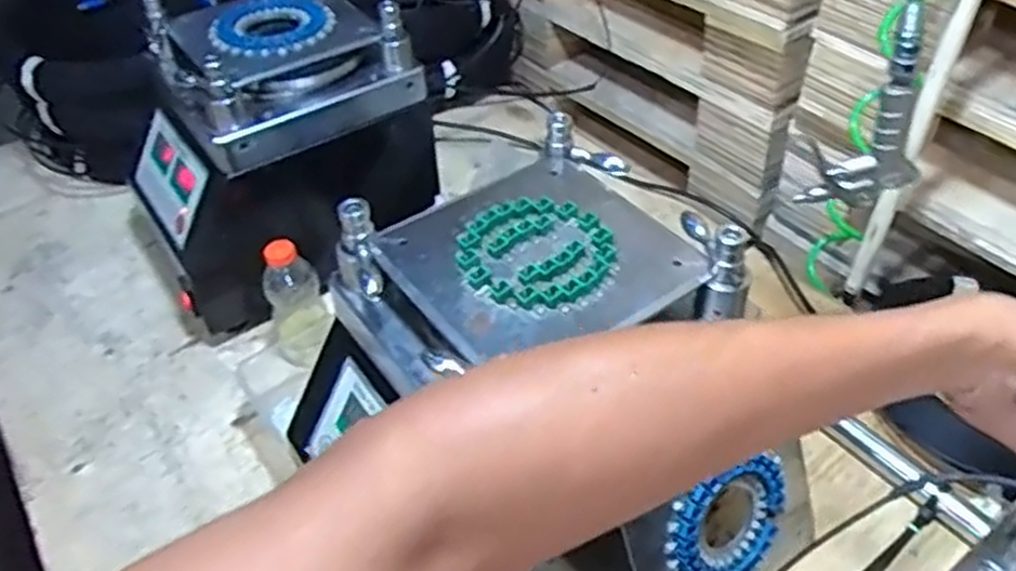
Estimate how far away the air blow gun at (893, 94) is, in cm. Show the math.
Endpoints: (924, 11), (792, 201)
Real span ~ 18.0 cm
Span in pixels = sqrt((924 - 792)**2 + (201 - 11)**2) = 231 px
Focal length ~ 810 px
Distance from the camera = focal length * real span / span in pixels = 810 * 18.0 / 231 = 63.1 cm
